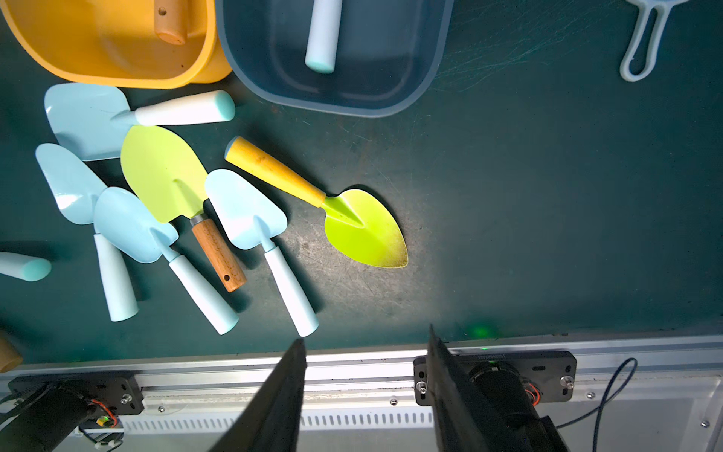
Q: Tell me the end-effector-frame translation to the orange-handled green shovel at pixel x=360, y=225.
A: Left by 0.8 cm, down by 5.0 cm, forward by 18.7 cm.
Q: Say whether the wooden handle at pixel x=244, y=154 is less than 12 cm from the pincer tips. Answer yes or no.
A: No.
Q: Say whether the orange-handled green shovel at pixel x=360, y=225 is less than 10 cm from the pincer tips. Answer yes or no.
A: No.
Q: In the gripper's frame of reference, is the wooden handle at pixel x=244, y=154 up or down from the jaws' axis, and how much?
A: Up by 2.8 cm.
